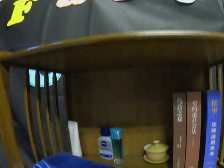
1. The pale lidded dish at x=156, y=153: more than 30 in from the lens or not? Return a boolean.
False
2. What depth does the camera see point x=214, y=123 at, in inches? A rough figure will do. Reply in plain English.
The z-distance from the camera to point x=214, y=123 is 14 in.
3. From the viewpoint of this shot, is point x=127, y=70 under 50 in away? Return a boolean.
True
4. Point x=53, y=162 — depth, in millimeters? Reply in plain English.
Point x=53, y=162 is at a depth of 383 mm.
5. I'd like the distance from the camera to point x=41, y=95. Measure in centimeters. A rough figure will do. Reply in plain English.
The z-distance from the camera to point x=41, y=95 is 49 cm.
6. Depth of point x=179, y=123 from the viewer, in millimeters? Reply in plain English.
Point x=179, y=123 appears at a camera distance of 389 mm.
